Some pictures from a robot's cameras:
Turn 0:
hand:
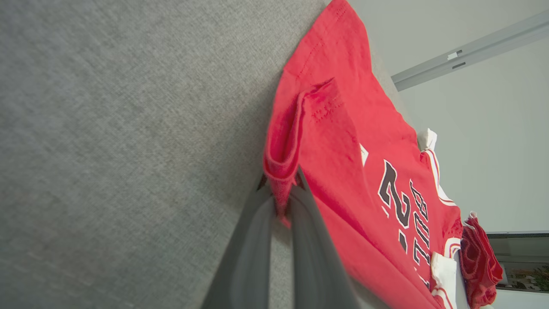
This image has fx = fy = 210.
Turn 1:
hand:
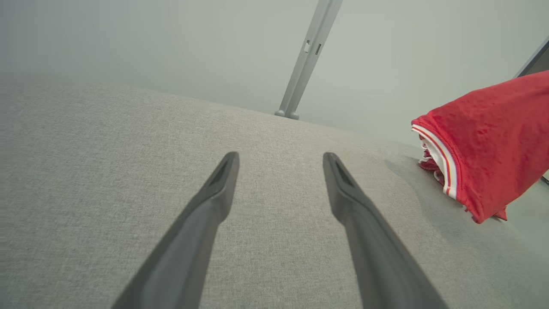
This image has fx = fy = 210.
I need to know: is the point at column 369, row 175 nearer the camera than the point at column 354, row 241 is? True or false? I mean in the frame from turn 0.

False.

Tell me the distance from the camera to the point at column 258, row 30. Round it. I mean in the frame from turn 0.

Depth: 14 centimetres.

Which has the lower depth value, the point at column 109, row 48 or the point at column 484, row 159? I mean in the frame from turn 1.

The nearer one is the point at column 484, row 159.

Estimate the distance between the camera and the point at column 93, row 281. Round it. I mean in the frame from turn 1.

That's 15 centimetres.

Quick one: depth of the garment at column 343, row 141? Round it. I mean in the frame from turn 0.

About 15 centimetres from the camera.

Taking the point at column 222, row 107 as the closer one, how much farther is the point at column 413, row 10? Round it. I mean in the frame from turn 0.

About 46 centimetres further away.

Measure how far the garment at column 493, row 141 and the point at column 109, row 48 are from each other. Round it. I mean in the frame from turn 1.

Around 91 centimetres, point to point.

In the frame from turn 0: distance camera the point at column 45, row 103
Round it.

That's 7 centimetres.

